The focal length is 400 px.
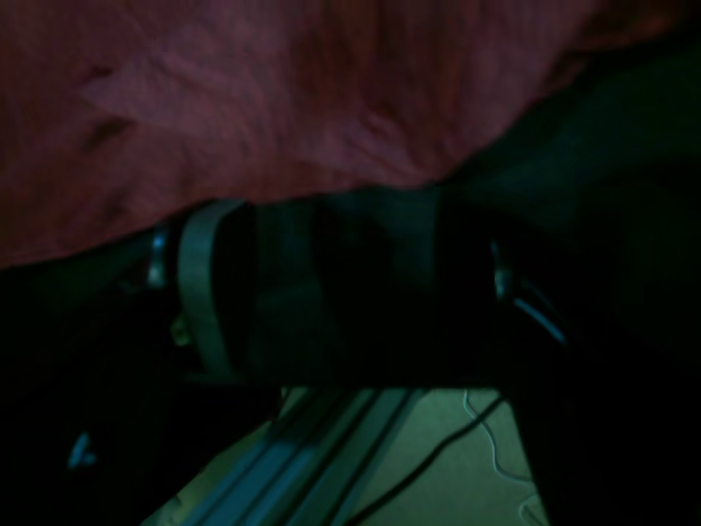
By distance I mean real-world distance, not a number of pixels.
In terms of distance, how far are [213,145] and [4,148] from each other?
0.18 metres

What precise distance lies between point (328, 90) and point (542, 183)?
0.212ft

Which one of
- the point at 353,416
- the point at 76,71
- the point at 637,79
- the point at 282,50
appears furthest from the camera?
the point at 353,416

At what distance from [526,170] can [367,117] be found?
0.04 m

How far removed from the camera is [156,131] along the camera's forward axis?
159 mm

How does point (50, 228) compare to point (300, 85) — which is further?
point (50, 228)

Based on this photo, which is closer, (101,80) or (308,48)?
(308,48)

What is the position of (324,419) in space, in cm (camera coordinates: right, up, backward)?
(-1.9, -11.5, -29.3)

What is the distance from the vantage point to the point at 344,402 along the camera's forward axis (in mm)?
305

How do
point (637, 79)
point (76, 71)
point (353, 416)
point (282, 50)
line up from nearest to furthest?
point (637, 79), point (282, 50), point (76, 71), point (353, 416)

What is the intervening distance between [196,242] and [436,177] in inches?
2.59

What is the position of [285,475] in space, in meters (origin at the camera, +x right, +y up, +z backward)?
(-0.042, -0.138, -0.258)

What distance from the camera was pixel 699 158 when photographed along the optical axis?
0.08m

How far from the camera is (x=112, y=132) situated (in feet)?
0.57

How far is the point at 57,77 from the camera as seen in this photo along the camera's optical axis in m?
0.18

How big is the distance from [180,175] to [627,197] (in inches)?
5.95

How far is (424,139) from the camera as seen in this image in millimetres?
109

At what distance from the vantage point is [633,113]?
8.7cm

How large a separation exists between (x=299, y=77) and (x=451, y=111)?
0.05 meters

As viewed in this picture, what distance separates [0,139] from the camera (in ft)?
0.77

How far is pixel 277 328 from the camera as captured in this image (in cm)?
17.3

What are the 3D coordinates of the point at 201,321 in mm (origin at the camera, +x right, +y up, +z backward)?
(-32, -12, -84)
